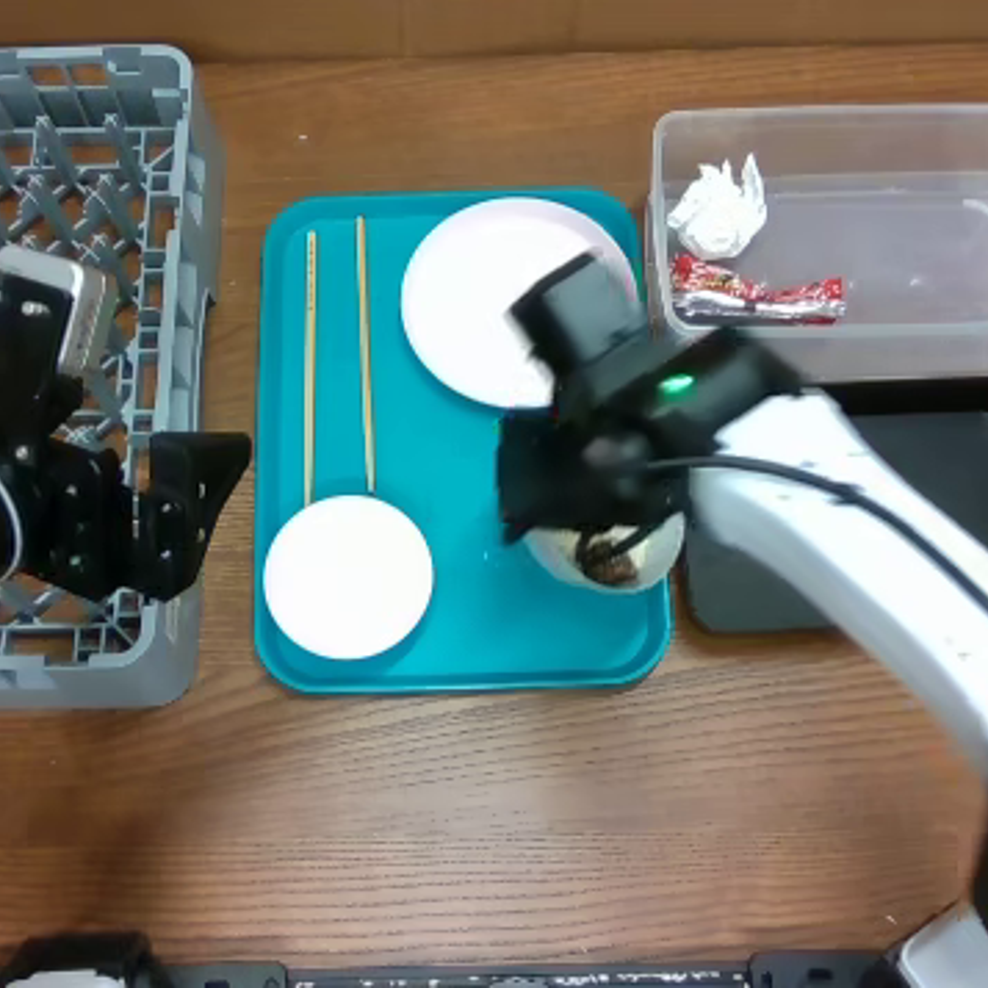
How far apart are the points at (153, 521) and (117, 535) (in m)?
0.025
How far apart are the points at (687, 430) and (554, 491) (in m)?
0.184
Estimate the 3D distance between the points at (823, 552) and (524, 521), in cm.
23.6
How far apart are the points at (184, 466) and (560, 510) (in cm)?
28.9
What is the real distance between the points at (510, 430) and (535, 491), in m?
0.038
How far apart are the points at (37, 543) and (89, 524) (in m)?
0.024
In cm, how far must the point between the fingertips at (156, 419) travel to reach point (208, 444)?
7.8
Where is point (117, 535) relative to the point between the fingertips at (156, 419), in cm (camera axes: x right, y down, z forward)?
-0.1, 5.1, -7.0
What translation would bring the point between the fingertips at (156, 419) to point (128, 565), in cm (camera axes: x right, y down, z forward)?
0.4, 6.3, -7.3
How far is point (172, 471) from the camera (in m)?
0.492
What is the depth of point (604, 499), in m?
0.689
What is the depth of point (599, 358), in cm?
61.3
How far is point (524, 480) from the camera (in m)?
0.719
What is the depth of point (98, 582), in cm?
49.6
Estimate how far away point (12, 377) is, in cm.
56.3
